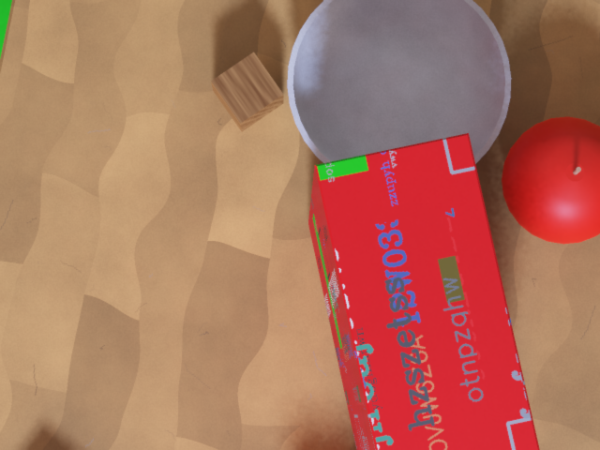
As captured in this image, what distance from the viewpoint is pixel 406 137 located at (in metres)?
0.924

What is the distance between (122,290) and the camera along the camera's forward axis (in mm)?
919

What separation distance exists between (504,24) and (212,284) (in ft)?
0.684

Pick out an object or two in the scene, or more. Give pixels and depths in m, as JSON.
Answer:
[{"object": "bowl", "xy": [397, 76], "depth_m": 0.928}]

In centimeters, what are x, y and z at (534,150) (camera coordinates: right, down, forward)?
(11.7, -3.7, 87.5)

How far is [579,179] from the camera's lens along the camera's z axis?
2.842 ft

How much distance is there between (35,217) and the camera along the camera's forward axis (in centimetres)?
92.2

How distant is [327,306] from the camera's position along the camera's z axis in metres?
0.893

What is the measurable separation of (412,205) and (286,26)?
253 mm

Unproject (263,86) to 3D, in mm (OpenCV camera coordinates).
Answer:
(-19, -71, 904)

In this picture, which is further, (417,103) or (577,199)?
(417,103)

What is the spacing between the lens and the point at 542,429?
91.2 cm

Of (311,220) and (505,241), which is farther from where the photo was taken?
(505,241)

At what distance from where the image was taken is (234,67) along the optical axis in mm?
905

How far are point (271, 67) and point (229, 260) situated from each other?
105 mm

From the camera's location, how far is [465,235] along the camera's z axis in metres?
0.706

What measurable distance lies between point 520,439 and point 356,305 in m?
0.084

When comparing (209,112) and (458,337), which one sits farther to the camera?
(209,112)
